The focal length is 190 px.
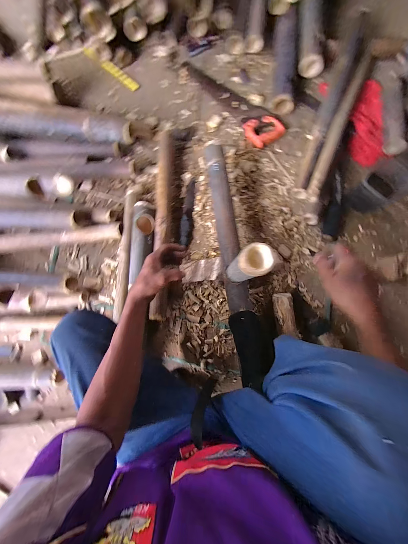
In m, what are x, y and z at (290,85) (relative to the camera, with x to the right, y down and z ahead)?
(0.317, -0.680, 0.703)

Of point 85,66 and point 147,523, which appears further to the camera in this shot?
point 85,66

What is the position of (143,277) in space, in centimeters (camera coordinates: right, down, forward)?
(-13.1, 1.2, 41.6)

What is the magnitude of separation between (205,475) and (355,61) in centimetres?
116.4

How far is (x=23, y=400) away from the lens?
2.062 feet

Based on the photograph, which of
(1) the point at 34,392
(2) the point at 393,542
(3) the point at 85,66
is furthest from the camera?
(3) the point at 85,66

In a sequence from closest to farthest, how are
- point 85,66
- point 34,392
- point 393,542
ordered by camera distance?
1. point 393,542
2. point 34,392
3. point 85,66

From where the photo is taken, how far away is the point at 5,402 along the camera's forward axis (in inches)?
23.95

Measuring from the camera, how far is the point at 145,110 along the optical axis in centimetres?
76.5

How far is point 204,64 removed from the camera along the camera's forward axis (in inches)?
31.28

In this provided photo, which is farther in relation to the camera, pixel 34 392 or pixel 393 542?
pixel 34 392

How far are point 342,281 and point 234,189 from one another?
1.601 feet

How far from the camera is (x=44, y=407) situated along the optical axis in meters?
0.615

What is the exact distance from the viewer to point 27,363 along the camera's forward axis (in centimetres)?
64.2

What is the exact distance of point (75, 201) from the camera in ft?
2.370

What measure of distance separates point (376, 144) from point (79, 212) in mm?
1030

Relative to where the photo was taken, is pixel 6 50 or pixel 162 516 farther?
pixel 6 50

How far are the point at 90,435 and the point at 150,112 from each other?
0.989 meters

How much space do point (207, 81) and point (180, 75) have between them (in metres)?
0.116

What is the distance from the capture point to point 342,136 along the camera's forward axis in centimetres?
71.3

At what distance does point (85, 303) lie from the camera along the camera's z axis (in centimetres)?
66.3

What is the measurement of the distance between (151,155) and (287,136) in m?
0.517

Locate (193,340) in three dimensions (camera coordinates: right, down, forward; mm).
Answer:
(-35, 227, 637)
